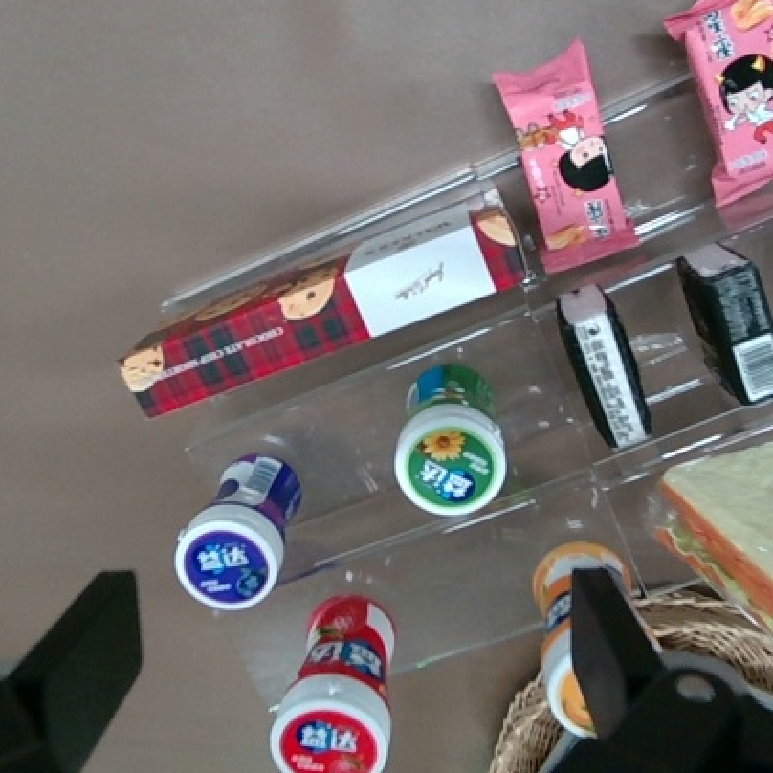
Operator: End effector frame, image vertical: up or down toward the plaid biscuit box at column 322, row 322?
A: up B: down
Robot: A
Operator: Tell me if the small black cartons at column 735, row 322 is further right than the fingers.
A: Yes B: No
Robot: A
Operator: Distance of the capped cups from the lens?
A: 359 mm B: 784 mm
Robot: A
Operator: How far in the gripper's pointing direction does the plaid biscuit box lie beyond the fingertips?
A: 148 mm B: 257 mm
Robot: B
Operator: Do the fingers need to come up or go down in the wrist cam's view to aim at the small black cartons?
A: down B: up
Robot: B
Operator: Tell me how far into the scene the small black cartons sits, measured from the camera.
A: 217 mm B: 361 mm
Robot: B
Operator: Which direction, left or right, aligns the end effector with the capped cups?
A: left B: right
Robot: B
